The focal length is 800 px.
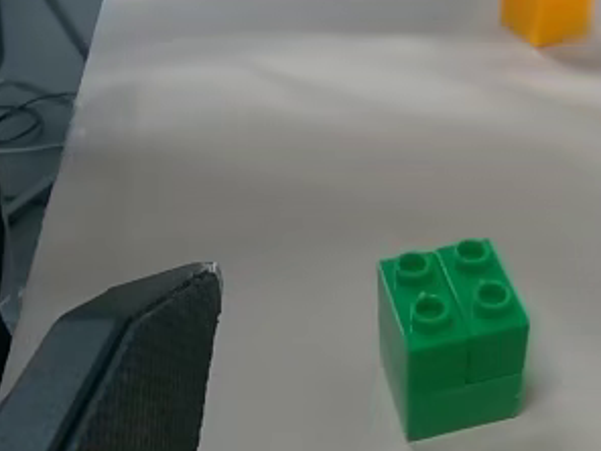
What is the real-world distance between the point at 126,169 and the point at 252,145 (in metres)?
0.04

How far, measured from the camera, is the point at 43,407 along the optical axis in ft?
0.23

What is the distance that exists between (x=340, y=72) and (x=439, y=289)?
0.16 metres

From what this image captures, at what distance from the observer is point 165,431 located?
8.5cm

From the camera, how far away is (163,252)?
26.0 cm

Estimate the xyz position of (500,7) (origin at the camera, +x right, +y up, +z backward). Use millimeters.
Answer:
(93, 102, -362)

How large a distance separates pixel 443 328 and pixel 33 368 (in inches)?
4.82

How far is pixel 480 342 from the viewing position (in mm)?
182

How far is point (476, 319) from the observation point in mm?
183

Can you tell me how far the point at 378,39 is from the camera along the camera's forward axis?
348 mm

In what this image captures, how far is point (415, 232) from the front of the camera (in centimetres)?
25.4

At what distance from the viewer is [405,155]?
0.28 m

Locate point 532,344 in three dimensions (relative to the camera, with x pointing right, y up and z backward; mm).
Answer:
(65, -34, -220)

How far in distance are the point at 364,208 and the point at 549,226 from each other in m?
0.06

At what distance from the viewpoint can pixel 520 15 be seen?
0.34 metres

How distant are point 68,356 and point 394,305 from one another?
0.398 ft

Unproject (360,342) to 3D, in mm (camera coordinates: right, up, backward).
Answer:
(17, -33, -227)

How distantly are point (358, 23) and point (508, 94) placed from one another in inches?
3.34
